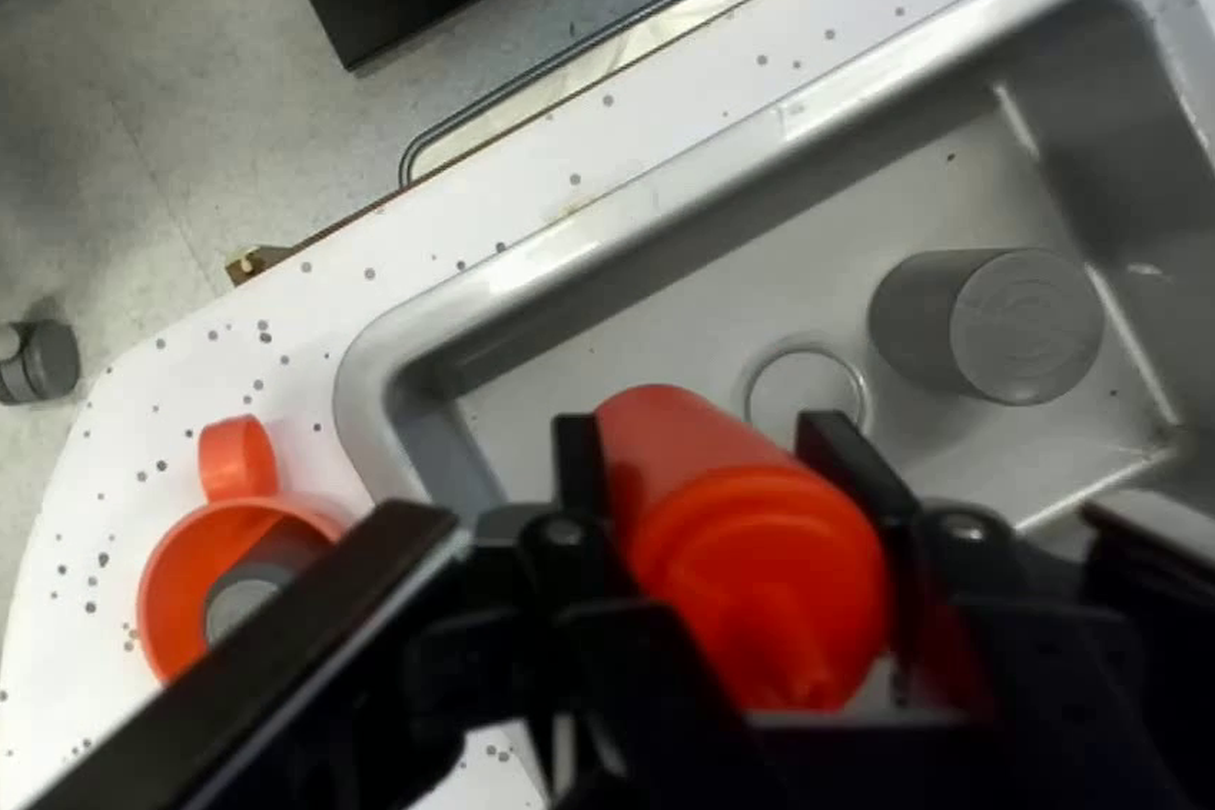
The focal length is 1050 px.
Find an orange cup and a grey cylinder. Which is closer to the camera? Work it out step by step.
Orange cup: pixel (245, 513), depth: about 25.5 cm
Grey cylinder: pixel (983, 319), depth: about 28.8 cm
Compare the depths: 25.5 < 28.8
Answer: orange cup
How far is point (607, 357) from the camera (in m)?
0.353
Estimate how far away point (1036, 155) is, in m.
0.340
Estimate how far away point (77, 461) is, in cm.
29.4
